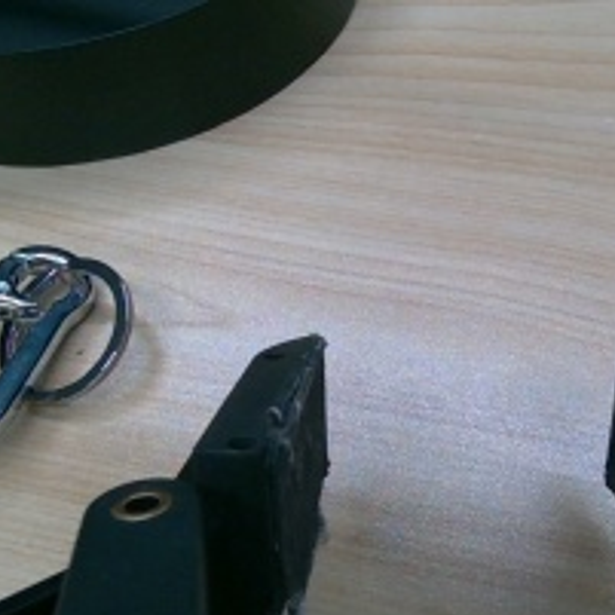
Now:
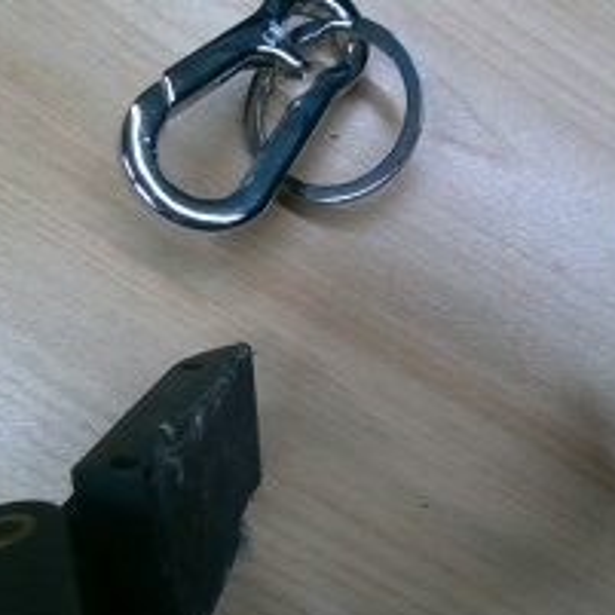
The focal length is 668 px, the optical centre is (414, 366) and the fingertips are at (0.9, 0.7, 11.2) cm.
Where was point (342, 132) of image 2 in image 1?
[87, 347]
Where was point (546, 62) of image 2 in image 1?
[246, 247]
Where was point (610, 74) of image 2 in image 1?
[301, 239]
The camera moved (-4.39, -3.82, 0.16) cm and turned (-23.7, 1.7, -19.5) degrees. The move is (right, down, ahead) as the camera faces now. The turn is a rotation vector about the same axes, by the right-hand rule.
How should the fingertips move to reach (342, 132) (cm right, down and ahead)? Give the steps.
In image 1: (87, 347)
Lens distortion: small
With the camera's turn undone = (87, 347) rotated by (23.7, -1.7, 19.5) degrees = (93, -85)
Parallax in x = 93 - 342 = -249 px
Pixels from centre = 93 - 414 = -321 px
Depth = (focal length × move right - pixels from centre × move ahead) / parallax = (668 × (-4.39) - (-321) × 0.16) / (-249) = (-2932.52 - (-51.36)) / (-249) = -2881.16 / (-249) = 11.6 cm
Right of the camera = (x - centre x) × depth / focal length = (342 - 414) × 11.6 / 668 = -1.3 cm
Down from the camera = (y - centre y) × depth / focal length = (132 - 366) × 11.6 / 668 = -4.1 cm
From the fingertips = (right, down, depth) - fingertips = (-1.3, -4.1, 11.6) - (0.9, 0.7, 11.2) = (-2.2, -4.8, 0.4) cm
Between the fingers? no
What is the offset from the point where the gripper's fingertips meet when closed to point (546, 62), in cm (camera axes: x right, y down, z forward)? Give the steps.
In image 1: (246, 247)
Lens distortion: small
With the camera's turn undone = (246, 247) rotated by (23.7, -1.7, 19.5) degrees = (302, -148)
Parallax in x = 302 - 546 = -244 px
Pixels from centre = 302 - 414 = -112 px
Depth = (focal length × move right - pixels from centre × move ahead) / parallax = (668 × (-4.39) - (-112) × 0.16) / (-244) = (-2932.52 - (-17.92)) / (-244) = -2914.6 / (-244) = 11.9 cm
Right of the camera = (x - centre x) × depth / focal length = (546 - 414) × 11.9 / 668 = 2.4 cm
Down from the camera = (y - centre y) × depth / focal length = (62 - 366) × 11.9 / 668 = -5.4 cm
From the fingertips = (right, down, depth) - fingertips = (2.4, -5.4, 11.9) - (0.9, 0.7, 11.2) = (1.5, -6.1, 0.7) cm
Between the fingers? no
